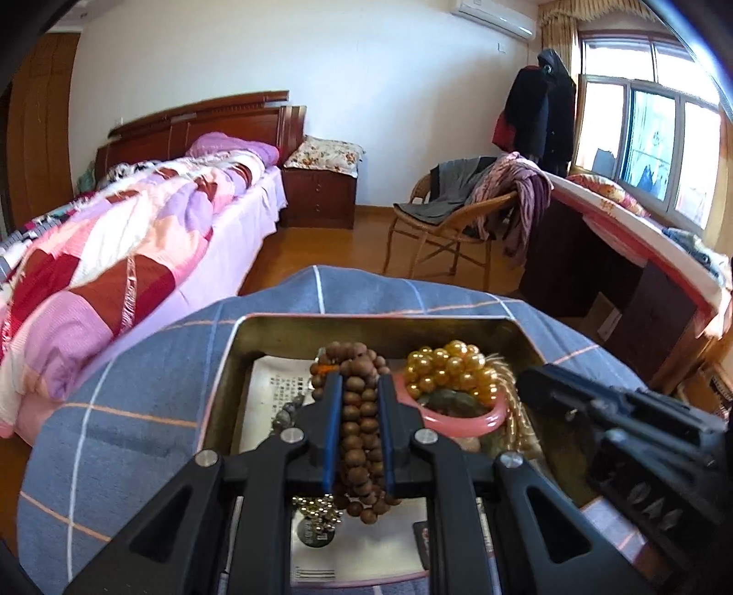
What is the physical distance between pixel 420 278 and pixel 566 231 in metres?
0.840

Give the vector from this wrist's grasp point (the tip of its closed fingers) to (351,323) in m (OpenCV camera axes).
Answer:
(-0.004, -0.027, 0.048)

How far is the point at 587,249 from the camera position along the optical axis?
1052 millimetres

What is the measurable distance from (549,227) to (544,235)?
0.198 feet

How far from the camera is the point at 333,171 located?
170.4 cm

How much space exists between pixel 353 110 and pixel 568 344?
7.237 ft

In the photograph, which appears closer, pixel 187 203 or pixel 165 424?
pixel 165 424

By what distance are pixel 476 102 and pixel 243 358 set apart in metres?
2.588

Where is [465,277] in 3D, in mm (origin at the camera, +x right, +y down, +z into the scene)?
(623, -204, 1540)

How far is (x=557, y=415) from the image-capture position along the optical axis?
90mm

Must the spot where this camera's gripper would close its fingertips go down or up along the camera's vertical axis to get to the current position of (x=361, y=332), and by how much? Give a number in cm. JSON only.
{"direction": "up", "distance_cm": 2.2}

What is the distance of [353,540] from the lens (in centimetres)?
10.3

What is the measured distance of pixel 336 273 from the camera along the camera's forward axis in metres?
0.284

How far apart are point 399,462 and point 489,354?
16.0 cm

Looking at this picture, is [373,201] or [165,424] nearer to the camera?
[165,424]

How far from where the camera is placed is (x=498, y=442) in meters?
0.144

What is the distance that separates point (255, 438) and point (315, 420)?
77 millimetres

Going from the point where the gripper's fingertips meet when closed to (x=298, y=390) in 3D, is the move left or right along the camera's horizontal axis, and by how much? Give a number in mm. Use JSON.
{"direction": "left", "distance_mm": 38}

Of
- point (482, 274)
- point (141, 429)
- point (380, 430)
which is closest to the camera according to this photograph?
point (380, 430)

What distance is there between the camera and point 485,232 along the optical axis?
39.69 inches

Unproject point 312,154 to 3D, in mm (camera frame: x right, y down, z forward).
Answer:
(-306, -1067, 1674)

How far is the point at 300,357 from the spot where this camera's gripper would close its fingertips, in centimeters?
7.5

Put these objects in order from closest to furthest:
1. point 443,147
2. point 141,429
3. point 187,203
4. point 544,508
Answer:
point 544,508, point 141,429, point 187,203, point 443,147

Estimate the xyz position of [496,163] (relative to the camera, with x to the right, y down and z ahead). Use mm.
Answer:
(546, -588, 894)

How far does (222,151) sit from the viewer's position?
1.377 meters

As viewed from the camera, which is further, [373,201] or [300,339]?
[373,201]

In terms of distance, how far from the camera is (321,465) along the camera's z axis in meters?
0.070
